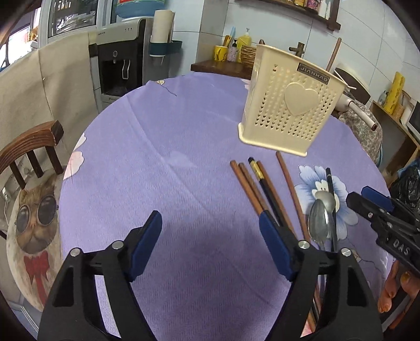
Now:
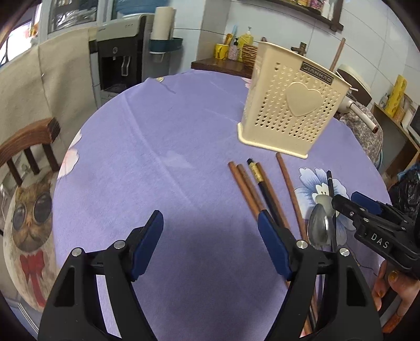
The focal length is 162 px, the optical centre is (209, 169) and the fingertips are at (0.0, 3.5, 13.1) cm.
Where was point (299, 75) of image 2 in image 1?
[297, 76]
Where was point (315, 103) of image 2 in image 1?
[313, 102]
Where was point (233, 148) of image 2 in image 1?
[235, 148]
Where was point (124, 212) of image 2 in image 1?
[131, 211]
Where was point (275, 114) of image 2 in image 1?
[274, 114]
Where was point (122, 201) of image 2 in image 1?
[128, 200]
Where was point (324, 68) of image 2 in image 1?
[320, 68]
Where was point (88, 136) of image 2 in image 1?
[92, 138]
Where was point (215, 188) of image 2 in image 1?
[218, 186]
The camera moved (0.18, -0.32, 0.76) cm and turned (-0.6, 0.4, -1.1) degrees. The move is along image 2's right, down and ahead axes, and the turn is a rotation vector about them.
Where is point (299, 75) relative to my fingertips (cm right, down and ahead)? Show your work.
In image 1: (297, 76)
Lens distortion: too large to triangulate
Depth ≈ 15.3 cm
Right of the camera ≈ 11.2 cm
Down from the camera ≈ -11.7 cm
From the fingertips = (right, down, depth) − fingertips = (11.2, -11.7, 15.3) − (0.0, 3.5, 13.1) = (11.2, -15.2, 2.2) cm
Between the fingers? no
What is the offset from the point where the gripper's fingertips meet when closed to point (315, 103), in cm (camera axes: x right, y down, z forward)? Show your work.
In image 1: (313, 102)
Lens distortion: too large to triangulate
Depth ≈ 17.5 cm
Right of the camera ≈ 14.7 cm
Down from the camera ≈ -9.2 cm
From the fingertips = (right, down, depth) − fingertips = (14.7, -9.2, 17.5) − (0.0, 3.5, 13.1) = (14.7, -12.7, 4.4) cm
Between the fingers? no
